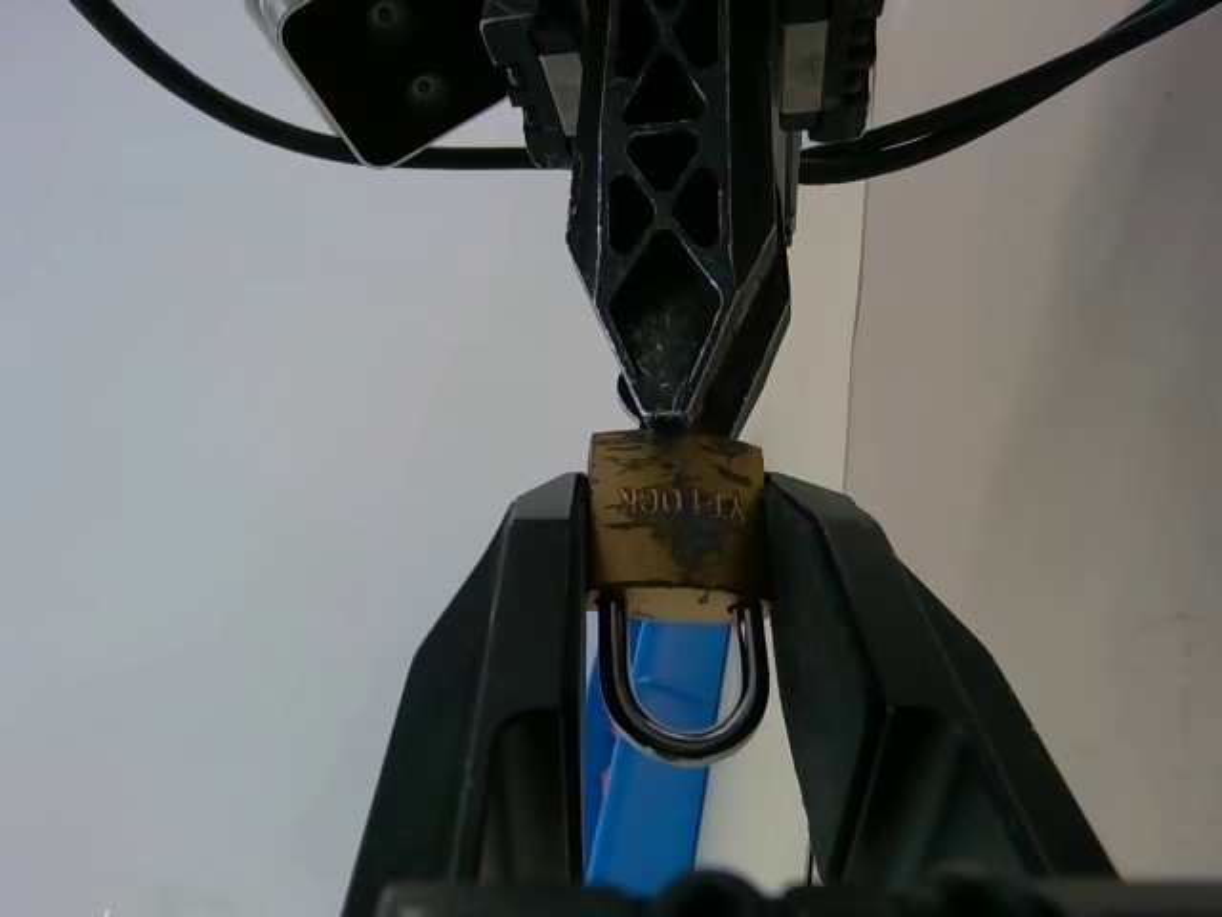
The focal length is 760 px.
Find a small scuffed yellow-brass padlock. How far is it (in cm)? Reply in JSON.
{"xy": [680, 553], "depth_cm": 9.0}
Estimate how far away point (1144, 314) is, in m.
0.206
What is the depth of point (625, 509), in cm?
9.3
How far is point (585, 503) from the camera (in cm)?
9.3
